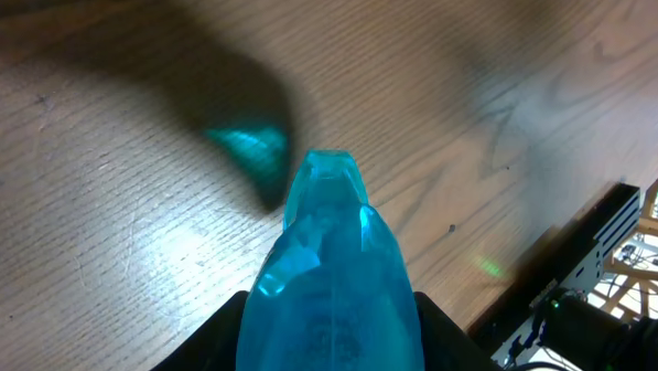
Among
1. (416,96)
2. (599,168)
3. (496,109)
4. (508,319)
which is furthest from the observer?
(599,168)

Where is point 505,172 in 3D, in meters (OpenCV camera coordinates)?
(0.158, -0.011, 0.321)

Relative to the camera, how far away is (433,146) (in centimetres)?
26.5

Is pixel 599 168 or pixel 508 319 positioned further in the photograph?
pixel 599 168

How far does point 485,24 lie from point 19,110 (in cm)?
27.8

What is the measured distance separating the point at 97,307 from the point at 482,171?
0.29 metres

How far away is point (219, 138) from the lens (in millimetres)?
185

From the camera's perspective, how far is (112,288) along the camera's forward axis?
18.0 centimetres

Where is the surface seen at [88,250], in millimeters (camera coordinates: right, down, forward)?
(-115, 31, 169)

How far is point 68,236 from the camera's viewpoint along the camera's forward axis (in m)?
0.16

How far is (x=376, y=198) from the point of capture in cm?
25.2

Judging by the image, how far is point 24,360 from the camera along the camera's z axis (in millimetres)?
169

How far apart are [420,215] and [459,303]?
0.12 metres

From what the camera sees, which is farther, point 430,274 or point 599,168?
point 599,168

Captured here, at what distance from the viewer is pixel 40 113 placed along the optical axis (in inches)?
5.70

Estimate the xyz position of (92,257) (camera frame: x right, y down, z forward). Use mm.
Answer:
(-115, 35, 170)

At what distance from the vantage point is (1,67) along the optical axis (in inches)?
5.32

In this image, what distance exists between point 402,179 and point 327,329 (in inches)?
7.57

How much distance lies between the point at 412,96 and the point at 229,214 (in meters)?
0.14

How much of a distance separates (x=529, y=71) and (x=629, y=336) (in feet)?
0.81

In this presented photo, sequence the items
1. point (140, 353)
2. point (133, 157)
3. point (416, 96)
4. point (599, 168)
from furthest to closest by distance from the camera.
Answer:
point (599, 168), point (416, 96), point (140, 353), point (133, 157)

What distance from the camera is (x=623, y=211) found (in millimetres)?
432

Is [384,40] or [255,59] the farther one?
[384,40]
